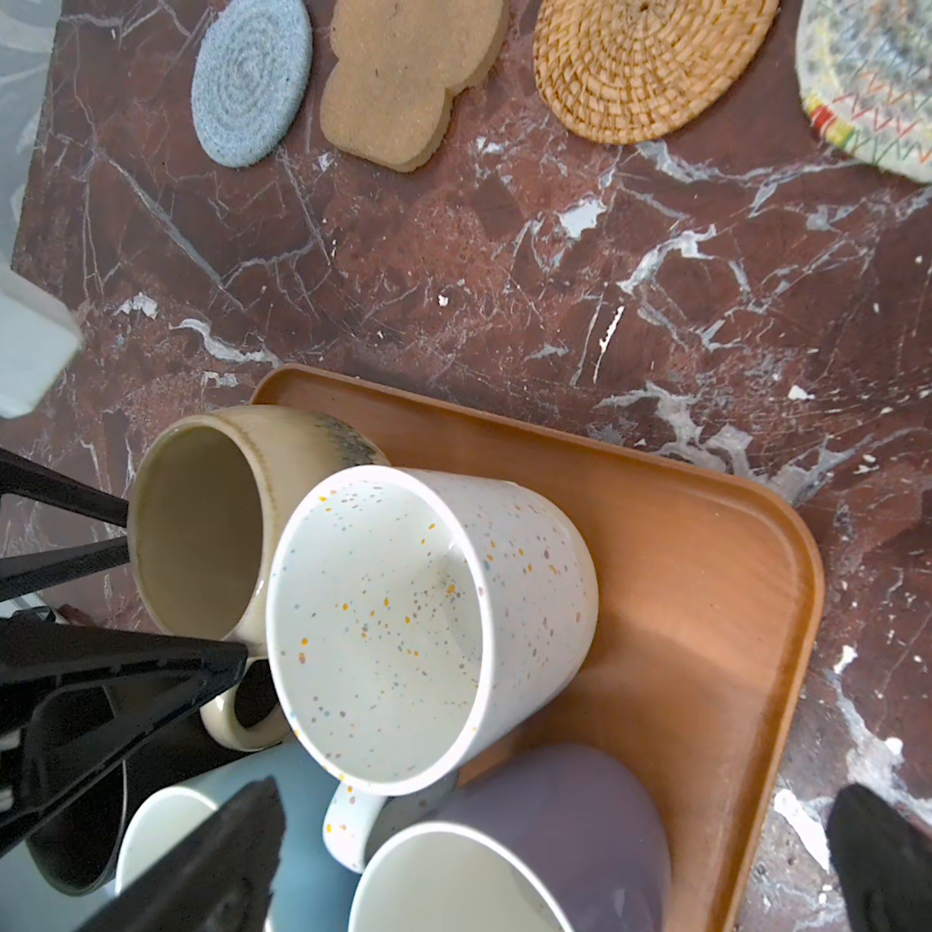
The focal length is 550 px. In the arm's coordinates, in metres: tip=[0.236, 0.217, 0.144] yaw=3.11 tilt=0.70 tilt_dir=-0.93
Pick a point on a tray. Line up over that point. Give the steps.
Tray: at (708, 576)
Going straight down, the gripper lands at: (702, 654)
Error right in the picture ~ 0.003 m
Error up in the picture ~ 0.028 m
Picture right, in the arm's axes = (cos(yaw), sin(yaw)) = (cos(3.11), sin(3.11)) = (-1.000, 0.032)
Picture up, in the arm's axes = (-sin(yaw), cos(yaw)) = (-0.032, -1.000)
Move = error right * picture right + error up * picture up = 0.003 * (-1.000, 0.032) + 0.028 * (-0.032, -1.000) = (-0.004, -0.028) m
New position = tip + move = (0.236, 0.217) + (-0.004, -0.028) = (0.232, 0.189) m
Distance to move = sqrt((-0.004)**2 + (-0.028)**2) = 0.028 m
Lined up before the move (within 0.02 m)? 0.028 >= 0.02, so no
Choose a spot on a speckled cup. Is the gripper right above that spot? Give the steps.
Speckled cup: at (411, 626)
Going straight down, the gripper lands at: (702, 654)
Error right in the picture ~ -0.112 m
Error up in the picture ~ 0.007 m
Picture right, in the arm's axes = (cos(yaw), sin(yaw)) = (cos(3.11), sin(3.11)) = (-1.000, 0.032)
Picture up, in the arm's axes = (-sin(yaw), cos(yaw)) = (-0.032, -1.000)
Move = error right * picture right + error up * picture up = -0.112 * (-1.000, 0.032) + 0.007 * (-0.032, -1.000) = (0.112, -0.011) m
New position = tip + move = (0.236, 0.217) + (0.112, -0.011) = (0.348, 0.206) m
Distance to move = sqrt(0.112**2 + (-0.011)**2) = 0.113 m
Lined up (within 0.02 m)? 0.113 >= 0.02, so no
